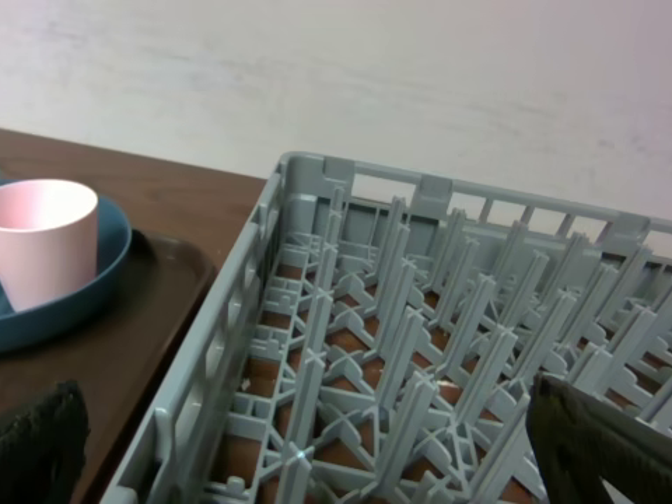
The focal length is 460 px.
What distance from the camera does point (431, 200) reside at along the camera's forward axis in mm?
431

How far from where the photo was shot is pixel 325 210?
44.3 centimetres

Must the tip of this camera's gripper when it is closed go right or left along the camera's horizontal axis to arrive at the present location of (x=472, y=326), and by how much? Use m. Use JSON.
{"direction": "right", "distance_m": 0.105}

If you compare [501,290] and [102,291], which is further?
[501,290]

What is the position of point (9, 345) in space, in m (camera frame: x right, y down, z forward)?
(-0.205, 0.059, 0.266)

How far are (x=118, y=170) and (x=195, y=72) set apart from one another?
0.515 ft

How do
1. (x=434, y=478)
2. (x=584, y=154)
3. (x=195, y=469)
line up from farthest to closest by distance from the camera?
(x=584, y=154), (x=434, y=478), (x=195, y=469)

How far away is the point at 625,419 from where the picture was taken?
7.7 centimetres

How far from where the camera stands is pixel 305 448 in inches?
10.05

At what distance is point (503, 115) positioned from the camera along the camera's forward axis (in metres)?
0.548

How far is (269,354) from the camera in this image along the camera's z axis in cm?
32.2

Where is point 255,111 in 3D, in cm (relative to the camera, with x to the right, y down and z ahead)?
(-10.2, -17.8, 56.6)

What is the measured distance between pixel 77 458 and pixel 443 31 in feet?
1.761

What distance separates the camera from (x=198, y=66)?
1.783 feet

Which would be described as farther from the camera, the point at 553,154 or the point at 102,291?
the point at 553,154

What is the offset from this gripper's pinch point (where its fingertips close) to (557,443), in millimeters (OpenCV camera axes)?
(50, 2, -6)

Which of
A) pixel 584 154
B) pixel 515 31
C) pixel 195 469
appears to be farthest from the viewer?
pixel 584 154

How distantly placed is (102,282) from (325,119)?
0.354m

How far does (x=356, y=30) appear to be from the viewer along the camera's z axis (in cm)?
51.5

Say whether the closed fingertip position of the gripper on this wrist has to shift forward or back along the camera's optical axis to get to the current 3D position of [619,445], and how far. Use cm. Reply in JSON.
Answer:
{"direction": "back", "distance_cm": 2.2}

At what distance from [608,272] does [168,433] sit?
362 millimetres

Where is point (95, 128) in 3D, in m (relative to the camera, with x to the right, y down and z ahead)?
(-0.328, -0.169, 0.592)

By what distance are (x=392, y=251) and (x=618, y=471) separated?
32.1 cm

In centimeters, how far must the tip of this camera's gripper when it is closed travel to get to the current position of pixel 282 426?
19.5

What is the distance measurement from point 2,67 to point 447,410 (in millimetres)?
672

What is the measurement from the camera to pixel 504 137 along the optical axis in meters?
0.561

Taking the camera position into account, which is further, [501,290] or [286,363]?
[501,290]
